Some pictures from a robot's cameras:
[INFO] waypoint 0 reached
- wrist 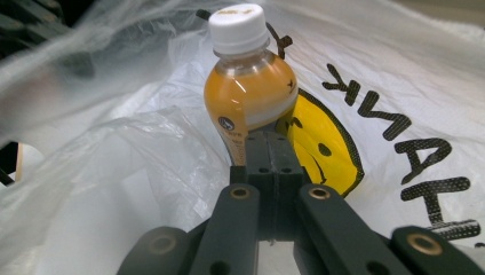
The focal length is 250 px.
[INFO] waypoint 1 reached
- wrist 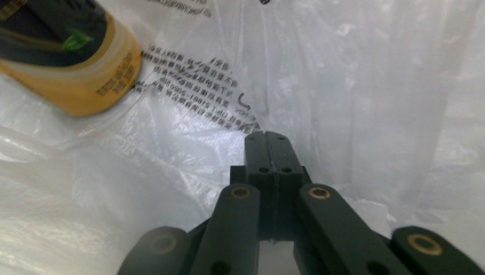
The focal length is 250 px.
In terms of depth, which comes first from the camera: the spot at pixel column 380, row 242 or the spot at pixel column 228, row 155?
spot at pixel column 380, row 242

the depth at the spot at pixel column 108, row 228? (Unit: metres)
0.152

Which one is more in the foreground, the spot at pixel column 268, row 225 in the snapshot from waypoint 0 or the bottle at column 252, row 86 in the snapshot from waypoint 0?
spot at pixel column 268, row 225 in the snapshot from waypoint 0

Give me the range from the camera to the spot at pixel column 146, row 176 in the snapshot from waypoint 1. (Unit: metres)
0.158

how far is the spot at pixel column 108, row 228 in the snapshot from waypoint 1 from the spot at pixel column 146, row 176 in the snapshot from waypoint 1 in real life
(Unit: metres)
0.039

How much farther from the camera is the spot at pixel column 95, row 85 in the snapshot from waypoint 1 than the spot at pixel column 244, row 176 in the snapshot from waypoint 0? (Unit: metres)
0.077

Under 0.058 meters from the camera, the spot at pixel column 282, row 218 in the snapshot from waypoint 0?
nope

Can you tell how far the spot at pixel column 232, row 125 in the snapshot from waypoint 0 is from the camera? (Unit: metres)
0.153

